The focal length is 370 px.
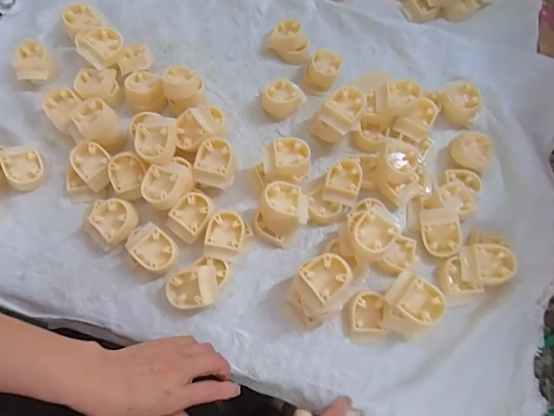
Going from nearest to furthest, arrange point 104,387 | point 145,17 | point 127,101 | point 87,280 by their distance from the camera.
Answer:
point 104,387
point 87,280
point 127,101
point 145,17

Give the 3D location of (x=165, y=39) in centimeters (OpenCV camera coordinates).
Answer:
(-18.2, -27.5, 60.5)

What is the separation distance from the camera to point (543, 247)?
19.12 inches

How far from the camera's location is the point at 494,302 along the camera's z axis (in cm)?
46.7

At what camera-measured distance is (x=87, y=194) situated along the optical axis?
0.51 m

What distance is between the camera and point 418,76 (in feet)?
2.05

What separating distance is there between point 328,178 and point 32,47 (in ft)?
1.60

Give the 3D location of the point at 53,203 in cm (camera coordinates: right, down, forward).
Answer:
(-30.6, -0.6, 50.8)

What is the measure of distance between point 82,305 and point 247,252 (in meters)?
0.22

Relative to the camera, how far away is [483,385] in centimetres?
43.1

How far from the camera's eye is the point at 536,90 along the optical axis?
0.58 metres

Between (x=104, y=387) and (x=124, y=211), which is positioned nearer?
(x=104, y=387)

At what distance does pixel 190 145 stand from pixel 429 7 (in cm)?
48.7

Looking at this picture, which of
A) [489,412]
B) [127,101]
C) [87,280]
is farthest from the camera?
[127,101]

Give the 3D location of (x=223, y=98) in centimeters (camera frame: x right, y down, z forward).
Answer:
(-8.4, -17.2, 58.2)

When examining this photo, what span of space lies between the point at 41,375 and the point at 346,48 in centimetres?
61.6

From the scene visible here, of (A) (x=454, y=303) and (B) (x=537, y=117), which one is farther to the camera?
(B) (x=537, y=117)

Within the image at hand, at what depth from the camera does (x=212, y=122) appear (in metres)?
0.51

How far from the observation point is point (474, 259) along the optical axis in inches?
18.56

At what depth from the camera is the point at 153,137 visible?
0.49 metres

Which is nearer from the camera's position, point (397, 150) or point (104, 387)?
point (104, 387)

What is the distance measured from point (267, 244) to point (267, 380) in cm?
16.6

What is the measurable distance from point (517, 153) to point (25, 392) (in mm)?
657
